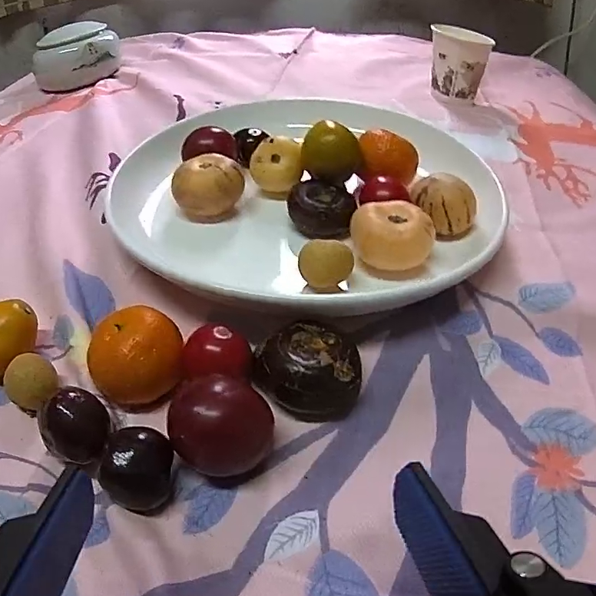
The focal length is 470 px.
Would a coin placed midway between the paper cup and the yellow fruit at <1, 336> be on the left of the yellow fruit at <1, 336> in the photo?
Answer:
no
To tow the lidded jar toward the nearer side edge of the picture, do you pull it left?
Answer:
yes
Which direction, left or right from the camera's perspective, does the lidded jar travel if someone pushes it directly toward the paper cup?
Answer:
right
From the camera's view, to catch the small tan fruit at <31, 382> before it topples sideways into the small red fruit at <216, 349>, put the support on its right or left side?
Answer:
right
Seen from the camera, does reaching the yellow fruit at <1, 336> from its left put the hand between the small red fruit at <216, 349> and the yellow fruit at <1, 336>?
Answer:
no
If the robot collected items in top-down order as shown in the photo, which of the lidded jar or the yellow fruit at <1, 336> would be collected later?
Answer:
the yellow fruit
